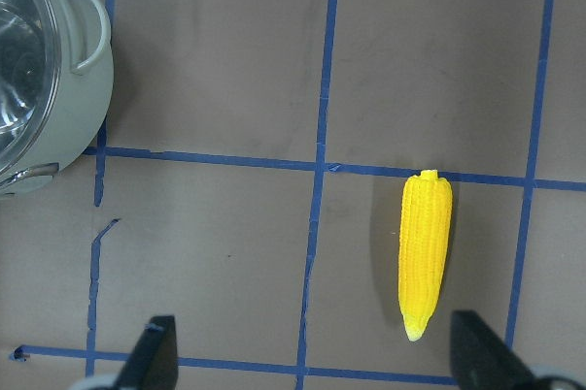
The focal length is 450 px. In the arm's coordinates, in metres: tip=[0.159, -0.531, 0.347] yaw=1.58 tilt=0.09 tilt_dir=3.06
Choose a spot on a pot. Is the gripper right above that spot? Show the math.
Pot: at (38, 60)
Spot straight below the gripper: (288, 210)
Offset right in the image: about -0.248 m
Offset up in the image: about 0.160 m
Image right, in the arm's axes = (cos(yaw), sin(yaw)) = (cos(1.58), sin(1.58)) = (-0.009, 1.000)
Image up, in the arm's axes = (-sin(yaw), cos(yaw)) = (-1.000, -0.009)
Move = offset right * image right + offset up * image up = -0.248 * (-0.009, 1.000) + 0.160 * (-1.000, -0.009) = (-0.158, -0.249) m
Goal = tip + move = (0.159, -0.531) + (-0.158, -0.249) = (0.001, -0.780) m
Distance to move = sqrt((-0.158)^2 + (-0.249)^2) = 0.295 m
Lined up (within 0.02 m)? 0.295 >= 0.02, so no
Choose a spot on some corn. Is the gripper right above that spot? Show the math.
Corn: at (427, 194)
Spot straight below the gripper: (288, 210)
Offset right in the image: about 0.140 m
Offset up in the image: about 0.019 m
Image right, in the arm's axes = (cos(yaw), sin(yaw)) = (cos(1.58), sin(1.58)) = (-0.009, 1.000)
Image up, in the arm's axes = (-sin(yaw), cos(yaw)) = (-1.000, -0.009)
Move = offset right * image right + offset up * image up = 0.140 * (-0.009, 1.000) + 0.019 * (-1.000, -0.009) = (-0.020, 0.140) m
Goal = tip + move = (0.159, -0.531) + (-0.020, 0.140) = (0.139, -0.391) m
Distance to move = sqrt((-0.020)^2 + 0.140^2) = 0.141 m
Lined up (within 0.02 m)? 0.141 >= 0.02, so no
